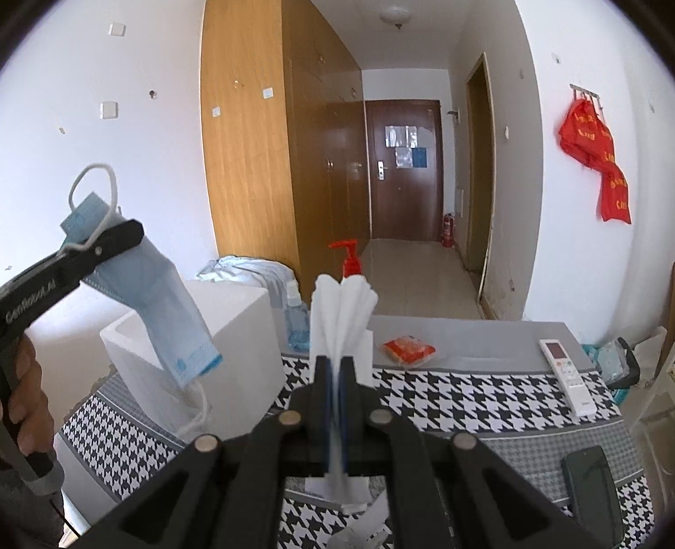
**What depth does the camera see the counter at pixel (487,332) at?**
Somewhere near 0.471 m.

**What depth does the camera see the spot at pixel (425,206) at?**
Somewhere near 3.608 m.

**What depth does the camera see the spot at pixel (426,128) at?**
Somewhere near 3.185 m.

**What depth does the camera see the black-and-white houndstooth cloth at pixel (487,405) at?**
Somewhere near 0.311 m.

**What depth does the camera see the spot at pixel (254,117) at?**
Somewhere near 1.286 m.

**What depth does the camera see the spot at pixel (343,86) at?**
Somewhere near 2.269 m.

